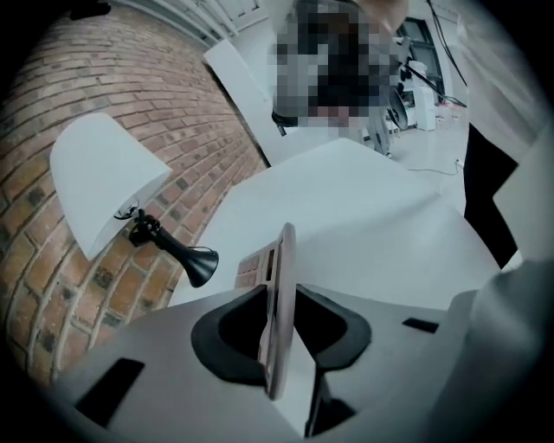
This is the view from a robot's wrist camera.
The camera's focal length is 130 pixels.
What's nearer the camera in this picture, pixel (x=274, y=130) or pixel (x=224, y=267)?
Out of pixel (x=274, y=130) and pixel (x=224, y=267), closest to the camera is pixel (x=224, y=267).
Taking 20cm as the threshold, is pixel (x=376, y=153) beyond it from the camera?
yes
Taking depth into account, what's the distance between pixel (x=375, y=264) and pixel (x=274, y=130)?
Pixel (x=274, y=130) lies at a distance from pixel (x=375, y=264) of about 138.8cm.
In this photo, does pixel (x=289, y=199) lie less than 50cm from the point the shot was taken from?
yes
